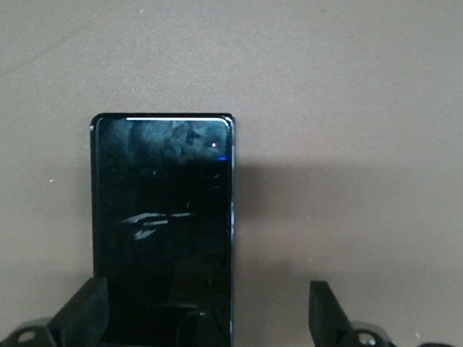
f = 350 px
(1) In the wrist view, how should the gripper be shifted to sit in line with the phone at (x=163, y=233)?
Solution: Go 2.4cm left and 2.4cm up.
(2) How far must I push the gripper forward so the fingertips line up with the phone at (x=163, y=233)?
Solution: Roughly 0.9cm ahead of the tips.
